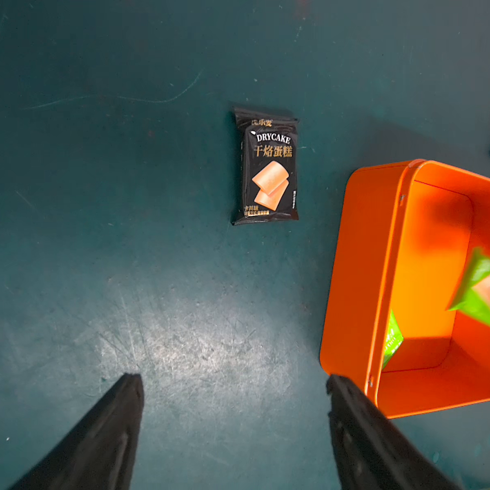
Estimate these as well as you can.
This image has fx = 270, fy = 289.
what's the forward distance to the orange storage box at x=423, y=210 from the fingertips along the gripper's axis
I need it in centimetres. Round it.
19cm

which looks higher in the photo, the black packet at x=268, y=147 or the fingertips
The black packet at x=268, y=147

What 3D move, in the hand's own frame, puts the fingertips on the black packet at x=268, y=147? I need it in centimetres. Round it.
2cm to the right; 6cm up; 14cm forward

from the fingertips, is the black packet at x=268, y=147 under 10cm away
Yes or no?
No

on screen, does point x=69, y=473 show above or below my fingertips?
Below

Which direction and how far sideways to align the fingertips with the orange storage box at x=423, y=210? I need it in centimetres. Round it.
19cm to the right

